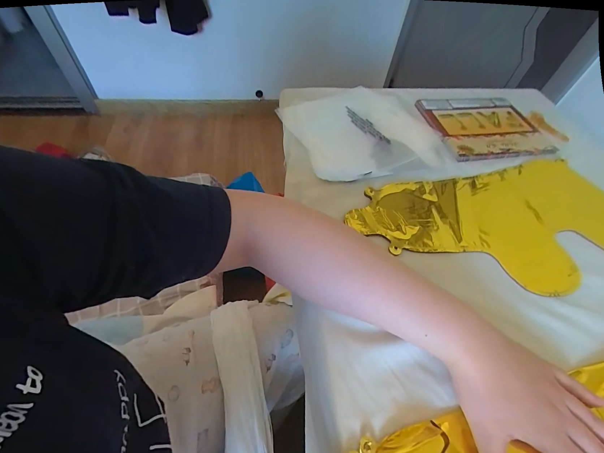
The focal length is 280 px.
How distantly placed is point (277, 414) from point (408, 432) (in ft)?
1.708

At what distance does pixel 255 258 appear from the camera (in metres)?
0.294

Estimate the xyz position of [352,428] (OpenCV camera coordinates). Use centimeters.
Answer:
(4.2, 16.9, 23.7)

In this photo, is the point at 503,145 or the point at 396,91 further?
the point at 396,91

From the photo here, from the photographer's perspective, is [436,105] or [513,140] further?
[436,105]

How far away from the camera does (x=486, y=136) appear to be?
0.508m

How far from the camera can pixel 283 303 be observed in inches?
21.56

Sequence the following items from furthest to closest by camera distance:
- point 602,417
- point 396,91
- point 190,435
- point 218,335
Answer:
point 396,91, point 218,335, point 190,435, point 602,417

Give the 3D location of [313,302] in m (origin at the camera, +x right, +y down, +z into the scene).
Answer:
(0.012, 0.079, 0.292)

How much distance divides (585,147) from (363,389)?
2.026 ft

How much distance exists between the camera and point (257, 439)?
381mm

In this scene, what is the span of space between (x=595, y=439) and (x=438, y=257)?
193mm

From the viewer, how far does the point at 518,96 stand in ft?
2.155

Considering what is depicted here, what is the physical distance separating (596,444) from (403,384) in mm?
152

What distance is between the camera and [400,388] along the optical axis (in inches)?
10.19

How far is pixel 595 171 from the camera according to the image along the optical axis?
19.28 inches

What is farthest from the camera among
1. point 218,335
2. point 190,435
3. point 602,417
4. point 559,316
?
point 218,335

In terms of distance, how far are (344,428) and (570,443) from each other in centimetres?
17.8

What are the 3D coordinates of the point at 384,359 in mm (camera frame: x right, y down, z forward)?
(79, 127, 271)

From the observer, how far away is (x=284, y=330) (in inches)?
19.73

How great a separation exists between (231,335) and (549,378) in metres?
0.406

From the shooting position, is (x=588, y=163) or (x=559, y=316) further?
(x=588, y=163)

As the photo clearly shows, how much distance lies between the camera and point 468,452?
23.6 centimetres
